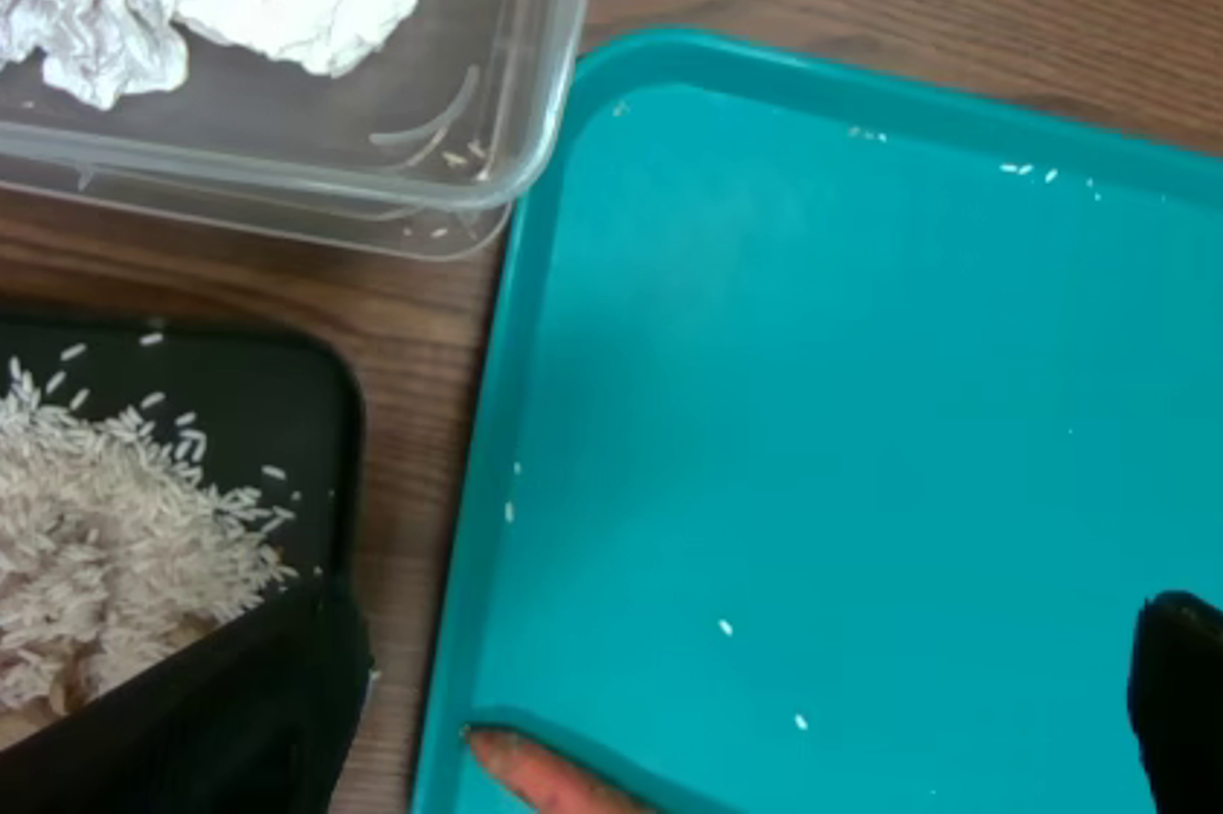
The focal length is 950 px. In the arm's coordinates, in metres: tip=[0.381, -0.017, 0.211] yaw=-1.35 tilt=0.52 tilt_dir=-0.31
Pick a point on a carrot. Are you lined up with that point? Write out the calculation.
Carrot: at (527, 768)
Going straight down, the gripper lands at: (563, 390)
Error right in the picture ~ -0.011 m
Error up in the picture ~ -0.116 m
Picture right, in the arm's axes = (cos(yaw), sin(yaw)) = (cos(-1.35), sin(-1.35)) = (0.219, -0.976)
Picture up, in the arm's axes = (-sin(yaw), cos(yaw)) = (0.976, 0.219)
Move = error right * picture right + error up * picture up = -0.011 * (0.219, -0.976) + (-0.116) * (0.976, 0.219) = (-0.116, -0.015) m
Target = tip + move = (0.381, -0.017) + (-0.116, -0.015) = (0.265, -0.032) m
Distance to move = sqrt((-0.116)**2 + (-0.015)**2) = 0.117 m
Lined up (within 0.02 m)? 0.117 >= 0.02, so no
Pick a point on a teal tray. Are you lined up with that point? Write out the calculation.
Teal tray: at (945, 350)
Going straight down, the gripper lands at: (563, 390)
Error right in the picture ~ 0.134 m
Error up in the picture ~ 0.011 m
Picture right, in the arm's axes = (cos(yaw), sin(yaw)) = (cos(-1.35), sin(-1.35)) = (0.219, -0.976)
Picture up, in the arm's axes = (-sin(yaw), cos(yaw)) = (0.976, 0.219)
Move = error right * picture right + error up * picture up = 0.134 * (0.219, -0.976) + 0.011 * (0.976, 0.219) = (0.040, -0.128) m
Target = tip + move = (0.381, -0.017) + (0.040, -0.128) = (0.421, -0.145) m
Distance to move = sqrt(0.040**2 + (-0.128)**2) = 0.134 m
Lined up (within 0.02 m)? 0.134 >= 0.02, so no
